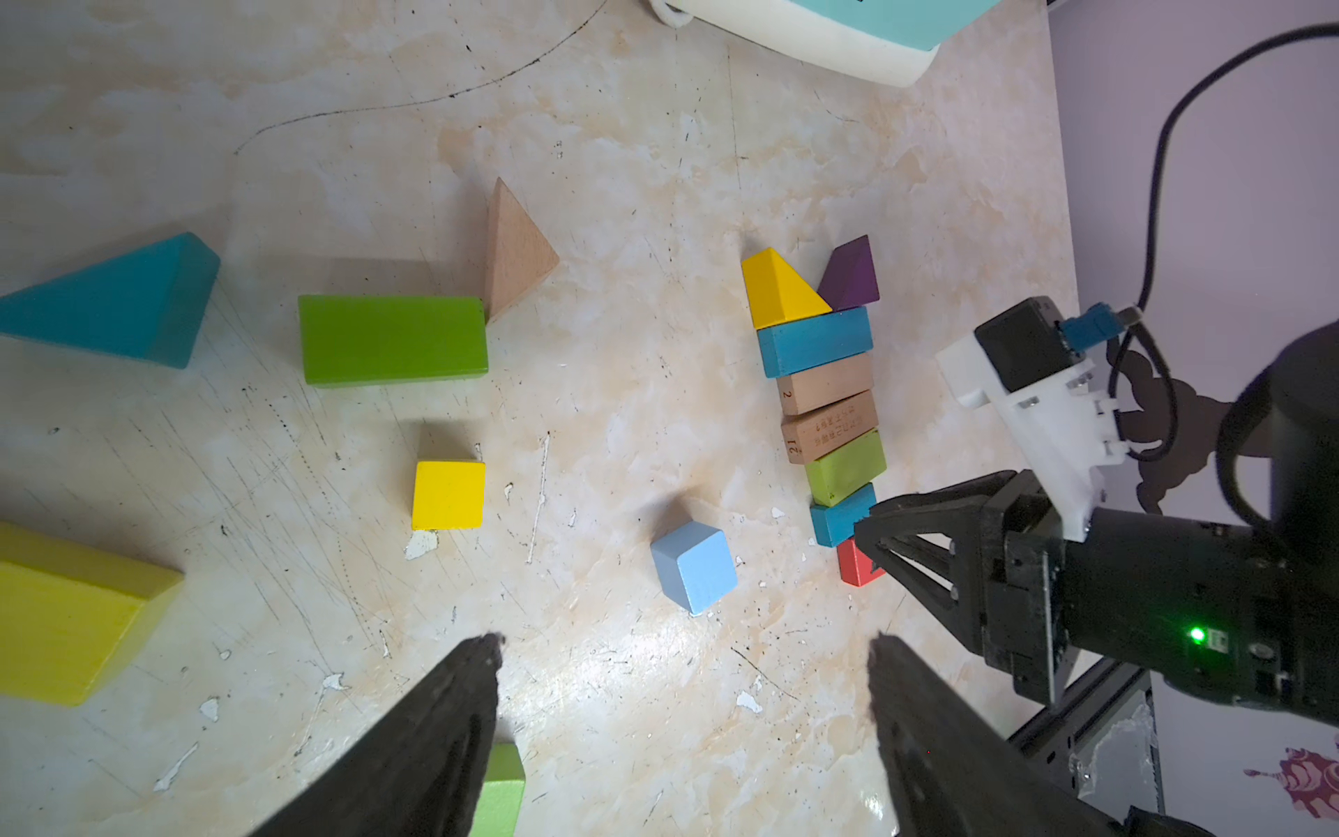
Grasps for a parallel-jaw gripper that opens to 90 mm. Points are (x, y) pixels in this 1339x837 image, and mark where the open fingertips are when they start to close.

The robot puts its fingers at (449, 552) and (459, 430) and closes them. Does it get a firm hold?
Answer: Yes

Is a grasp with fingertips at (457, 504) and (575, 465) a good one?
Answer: No

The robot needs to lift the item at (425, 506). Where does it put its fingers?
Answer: [[381, 492], [502, 489]]

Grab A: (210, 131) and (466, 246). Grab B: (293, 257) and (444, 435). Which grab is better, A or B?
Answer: B

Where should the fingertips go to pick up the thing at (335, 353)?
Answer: [[404, 267], [501, 405]]

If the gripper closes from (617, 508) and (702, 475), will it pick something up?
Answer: No

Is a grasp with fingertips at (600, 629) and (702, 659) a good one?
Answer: No

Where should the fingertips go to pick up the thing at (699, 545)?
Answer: [[633, 609], [730, 520]]

